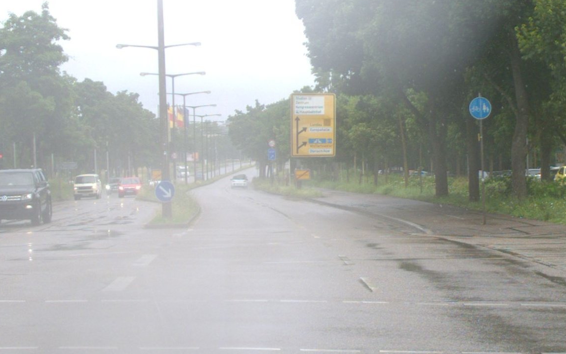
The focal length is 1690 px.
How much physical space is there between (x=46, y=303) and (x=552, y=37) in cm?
2915

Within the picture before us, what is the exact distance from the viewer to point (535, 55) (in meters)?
54.9

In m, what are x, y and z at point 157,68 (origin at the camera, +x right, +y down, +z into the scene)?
(-3.52, -3.03, 47.62)

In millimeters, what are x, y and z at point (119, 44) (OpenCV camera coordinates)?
(-4553, -3650, 47209)

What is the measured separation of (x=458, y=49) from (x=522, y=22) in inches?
96.3

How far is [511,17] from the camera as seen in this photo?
53669mm

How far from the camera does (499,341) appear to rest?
15757mm

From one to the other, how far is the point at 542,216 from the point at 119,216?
1228cm

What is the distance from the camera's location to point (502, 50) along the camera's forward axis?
188 feet

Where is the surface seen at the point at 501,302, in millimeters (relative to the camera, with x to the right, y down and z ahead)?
(2553, 1456, 19729)

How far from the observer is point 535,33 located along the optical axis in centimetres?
5423

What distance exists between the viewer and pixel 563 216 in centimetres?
4664

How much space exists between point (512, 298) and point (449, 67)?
35.1m

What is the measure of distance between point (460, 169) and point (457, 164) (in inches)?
11.7

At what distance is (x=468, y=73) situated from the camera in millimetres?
64641

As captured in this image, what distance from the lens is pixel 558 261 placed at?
27196 mm

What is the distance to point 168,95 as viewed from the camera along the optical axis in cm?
4764

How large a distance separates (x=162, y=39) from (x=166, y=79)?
111 cm
